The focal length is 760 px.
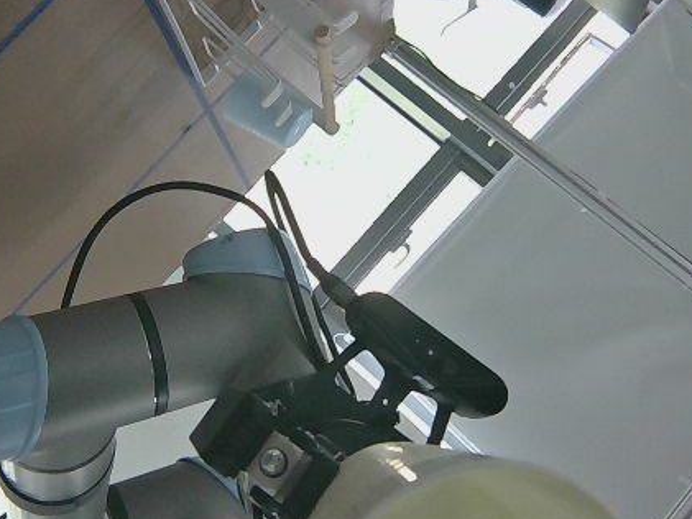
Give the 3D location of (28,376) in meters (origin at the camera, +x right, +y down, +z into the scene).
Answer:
(-0.169, 0.063, 0.400)

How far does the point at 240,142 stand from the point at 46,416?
835 millimetres

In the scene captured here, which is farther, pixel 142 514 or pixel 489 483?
pixel 142 514

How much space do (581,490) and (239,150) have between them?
3.453 ft

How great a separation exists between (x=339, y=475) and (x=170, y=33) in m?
0.626

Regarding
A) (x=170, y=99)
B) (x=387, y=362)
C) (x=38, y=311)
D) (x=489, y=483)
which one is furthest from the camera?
(x=38, y=311)

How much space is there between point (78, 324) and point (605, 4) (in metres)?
1.062

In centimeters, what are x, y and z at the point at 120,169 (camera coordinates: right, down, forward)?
(-28.1, -11.2, 93.4)

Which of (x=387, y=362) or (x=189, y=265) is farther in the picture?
(x=189, y=265)

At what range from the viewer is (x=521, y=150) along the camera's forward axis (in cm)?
138.8

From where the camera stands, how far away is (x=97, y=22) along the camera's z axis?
2.266 feet

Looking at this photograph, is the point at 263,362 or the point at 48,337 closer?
the point at 48,337

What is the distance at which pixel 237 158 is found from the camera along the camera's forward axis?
1236 mm

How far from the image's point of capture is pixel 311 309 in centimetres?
48.9

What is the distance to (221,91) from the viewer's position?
1.006 metres

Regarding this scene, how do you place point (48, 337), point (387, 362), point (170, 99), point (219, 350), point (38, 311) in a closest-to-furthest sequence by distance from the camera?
point (387, 362) → point (48, 337) → point (219, 350) → point (170, 99) → point (38, 311)

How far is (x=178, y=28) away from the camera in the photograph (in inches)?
31.35

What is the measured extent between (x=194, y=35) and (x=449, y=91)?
66.0cm

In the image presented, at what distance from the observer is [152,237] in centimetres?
117.9

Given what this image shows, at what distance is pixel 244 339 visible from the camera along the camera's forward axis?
0.465m

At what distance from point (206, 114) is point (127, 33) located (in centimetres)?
27.7

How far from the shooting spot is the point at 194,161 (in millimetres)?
1102

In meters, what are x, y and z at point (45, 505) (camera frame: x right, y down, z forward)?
(-0.189, 0.155, 0.476)
